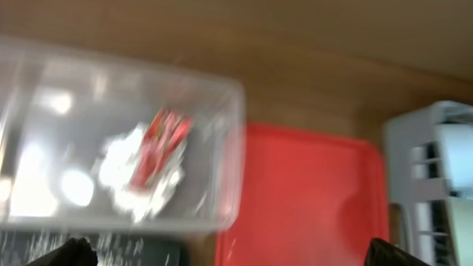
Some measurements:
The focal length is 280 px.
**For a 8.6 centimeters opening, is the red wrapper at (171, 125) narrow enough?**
Yep.

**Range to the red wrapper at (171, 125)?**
About 41.1 centimeters.

